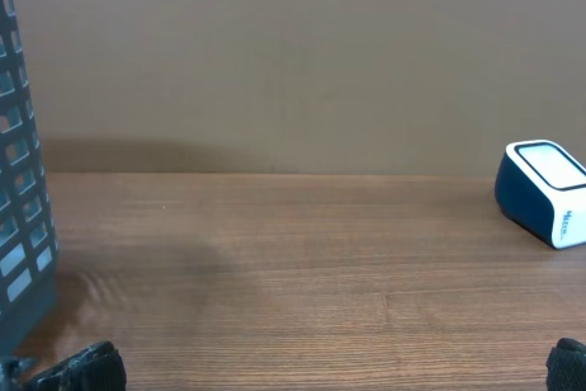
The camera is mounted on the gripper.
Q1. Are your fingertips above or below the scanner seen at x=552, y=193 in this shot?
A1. Below.

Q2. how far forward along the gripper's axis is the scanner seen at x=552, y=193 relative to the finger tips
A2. 34.6 cm.

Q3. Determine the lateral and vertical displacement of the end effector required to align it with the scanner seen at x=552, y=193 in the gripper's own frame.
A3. 23.5 cm right, 10.2 cm down.

